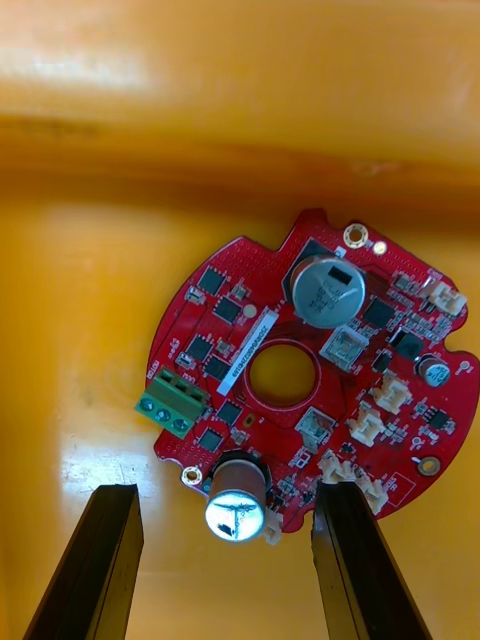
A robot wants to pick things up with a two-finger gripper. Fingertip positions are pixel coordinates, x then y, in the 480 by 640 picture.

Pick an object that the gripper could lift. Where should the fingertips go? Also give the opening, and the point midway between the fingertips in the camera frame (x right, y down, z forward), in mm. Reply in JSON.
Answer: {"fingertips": [[141, 434], [210, 354]], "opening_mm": 32, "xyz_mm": [-16, 24, 110]}

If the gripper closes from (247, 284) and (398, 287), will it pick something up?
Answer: Yes

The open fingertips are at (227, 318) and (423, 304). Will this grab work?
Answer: Yes

